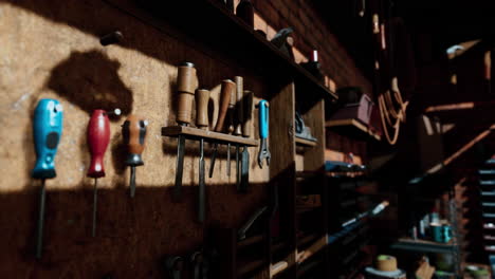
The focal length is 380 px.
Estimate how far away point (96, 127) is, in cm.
67.9
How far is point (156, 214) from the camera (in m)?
0.831
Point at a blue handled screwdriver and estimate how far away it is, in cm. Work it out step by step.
Position in the image: (46, 152)
Endpoints: (37, 258), (50, 99)
Apparent span = √((50 - 37)² + (258 - 99)²) = 160 px
True span ≈ 25.2 cm
Distance = focal length · true span / apparent span = 380 · 25.2 / 160 = 59.9 cm
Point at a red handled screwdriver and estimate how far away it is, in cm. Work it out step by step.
Position in the image: (97, 151)
Endpoints: (91, 235), (101, 110)
Apparent span = √((101 - 91)² + (235 - 110)²) = 125 px
True span ≈ 22.2 cm
Distance = focal length · true span / apparent span = 380 · 22.2 / 125 = 67.5 cm
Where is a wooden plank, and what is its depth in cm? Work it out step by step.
Position in the image: (206, 135)
Endpoints: (162, 129), (257, 143)
Apparent span = √((257 - 162)² + (143 - 129)²) = 96 px
True span ≈ 20.8 cm
Distance = focal length · true span / apparent span = 380 · 20.8 / 96 = 82.3 cm
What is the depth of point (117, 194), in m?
0.752
